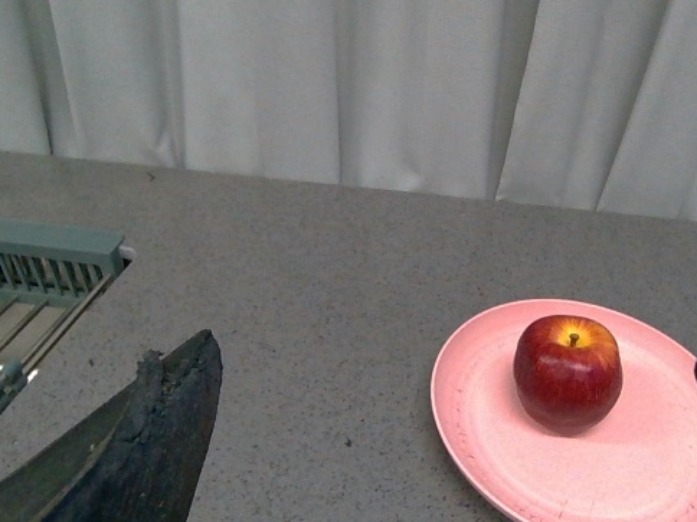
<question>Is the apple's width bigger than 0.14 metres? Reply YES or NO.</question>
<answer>NO</answer>
